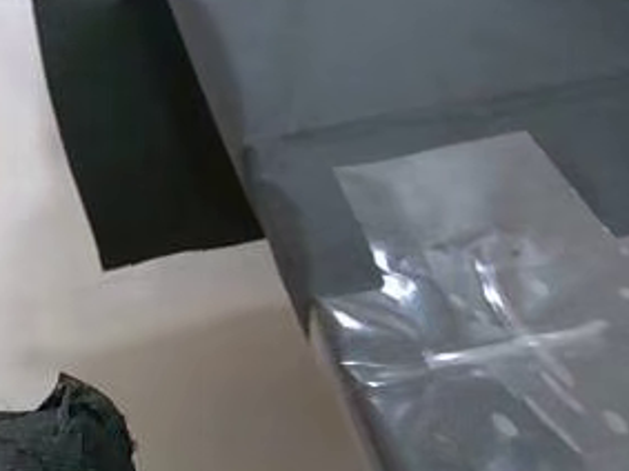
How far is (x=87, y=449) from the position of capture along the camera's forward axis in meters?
0.089

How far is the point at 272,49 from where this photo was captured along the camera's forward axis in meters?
0.311

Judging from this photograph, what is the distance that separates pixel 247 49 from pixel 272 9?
28 mm

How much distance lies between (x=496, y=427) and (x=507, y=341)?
0.076ft

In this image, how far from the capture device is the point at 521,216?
23.2 centimetres

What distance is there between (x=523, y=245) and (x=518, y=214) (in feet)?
0.039

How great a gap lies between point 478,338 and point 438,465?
3.4cm

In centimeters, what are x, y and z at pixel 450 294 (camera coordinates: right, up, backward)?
(3.2, -1.4, -21.5)

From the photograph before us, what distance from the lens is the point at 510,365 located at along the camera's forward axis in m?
0.198

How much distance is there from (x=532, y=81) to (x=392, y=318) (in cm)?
10.8

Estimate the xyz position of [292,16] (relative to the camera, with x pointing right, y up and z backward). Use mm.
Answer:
(-7, 76, -329)

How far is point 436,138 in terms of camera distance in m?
0.262

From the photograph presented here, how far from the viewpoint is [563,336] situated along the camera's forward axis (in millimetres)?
202

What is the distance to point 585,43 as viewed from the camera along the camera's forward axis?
29.7 centimetres

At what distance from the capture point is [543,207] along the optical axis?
23.3 centimetres

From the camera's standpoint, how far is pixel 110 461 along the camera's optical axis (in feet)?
0.314

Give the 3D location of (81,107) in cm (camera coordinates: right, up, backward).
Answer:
(-21.8, 11.8, -88.2)
